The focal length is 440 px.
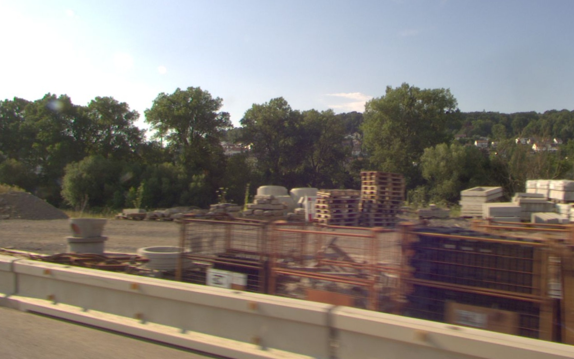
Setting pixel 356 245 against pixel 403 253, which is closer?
pixel 403 253

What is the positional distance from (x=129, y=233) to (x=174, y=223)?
245 cm

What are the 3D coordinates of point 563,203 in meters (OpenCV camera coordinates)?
(9.84, 0.83, 14.92)

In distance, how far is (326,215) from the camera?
13.8 m

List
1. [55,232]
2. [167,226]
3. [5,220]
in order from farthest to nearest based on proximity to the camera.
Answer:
[5,220] → [167,226] → [55,232]

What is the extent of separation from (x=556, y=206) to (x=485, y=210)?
3.02 meters

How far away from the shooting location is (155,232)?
1265 cm

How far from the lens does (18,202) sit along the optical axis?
2051 centimetres

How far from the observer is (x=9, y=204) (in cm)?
2030

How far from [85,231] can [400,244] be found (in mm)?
6708

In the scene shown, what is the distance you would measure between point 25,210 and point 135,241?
11885 mm

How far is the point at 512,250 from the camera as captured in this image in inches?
387

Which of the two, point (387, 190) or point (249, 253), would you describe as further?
point (387, 190)

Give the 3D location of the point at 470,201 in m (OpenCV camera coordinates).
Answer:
(7.21, 0.83, 16.79)

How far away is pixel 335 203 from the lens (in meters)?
14.6

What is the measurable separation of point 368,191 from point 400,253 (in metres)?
5.42

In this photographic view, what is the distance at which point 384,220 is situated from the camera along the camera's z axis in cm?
1436

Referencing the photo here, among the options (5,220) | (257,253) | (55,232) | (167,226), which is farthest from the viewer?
(5,220)

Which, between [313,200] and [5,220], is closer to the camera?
[313,200]

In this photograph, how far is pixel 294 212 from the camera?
57.4 feet

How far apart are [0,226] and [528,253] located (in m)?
14.8

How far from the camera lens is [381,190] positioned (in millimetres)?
14474

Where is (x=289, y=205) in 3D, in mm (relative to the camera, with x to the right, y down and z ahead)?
(122, 955, 17018)
